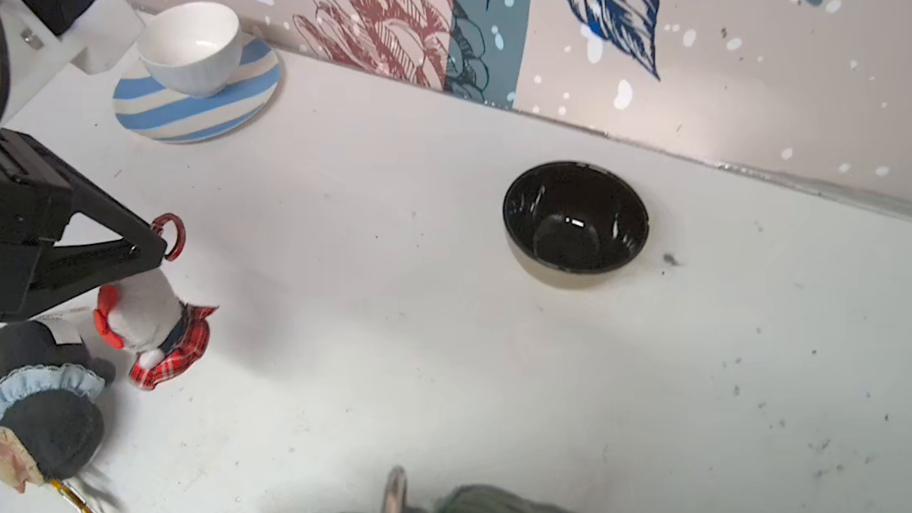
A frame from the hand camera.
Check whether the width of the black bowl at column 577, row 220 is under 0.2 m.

Yes.

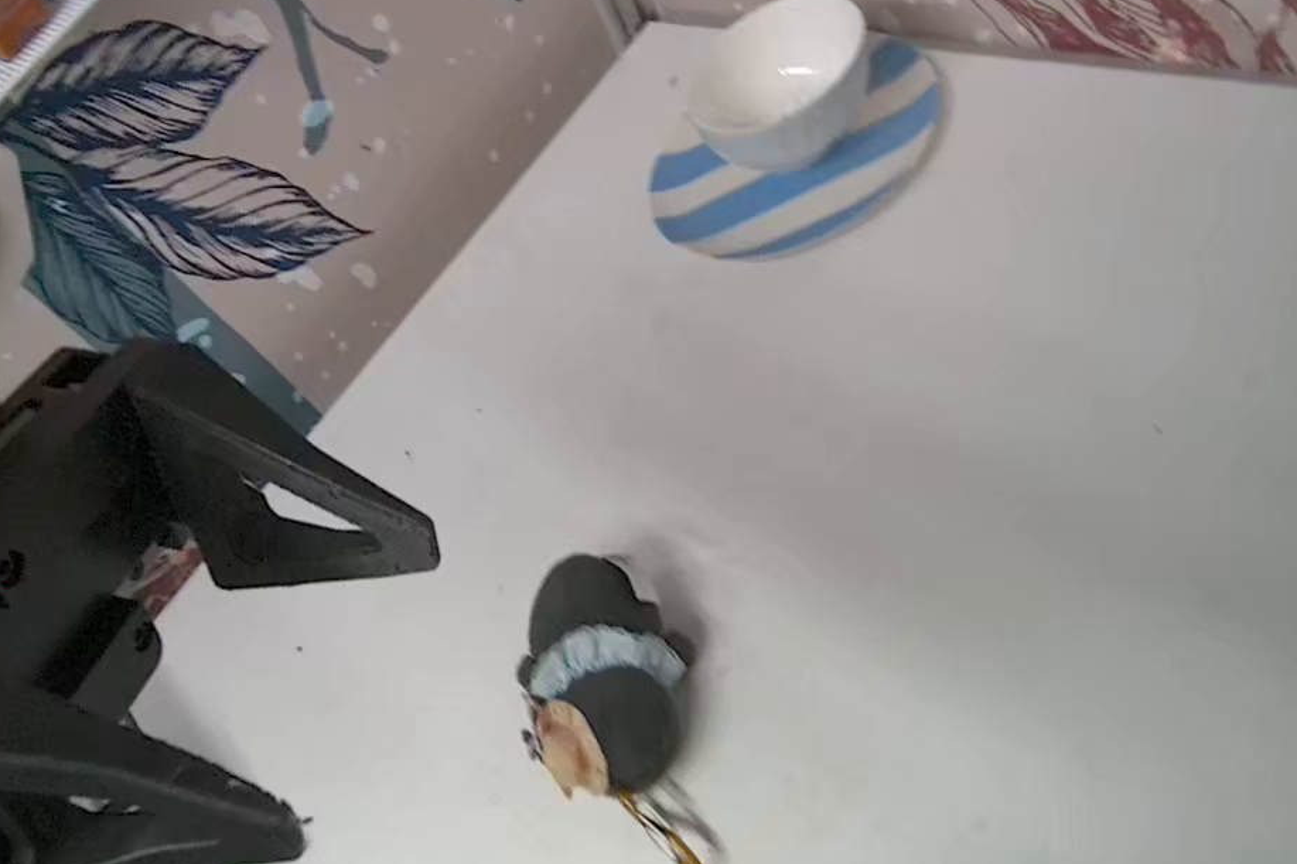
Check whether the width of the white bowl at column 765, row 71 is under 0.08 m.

No.

